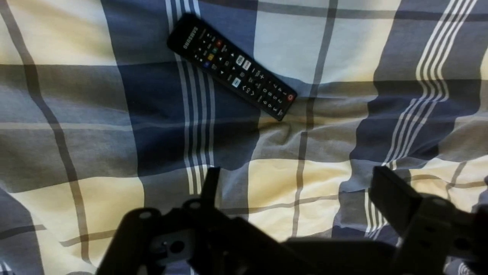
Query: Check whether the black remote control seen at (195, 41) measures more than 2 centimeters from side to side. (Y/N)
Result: Y.
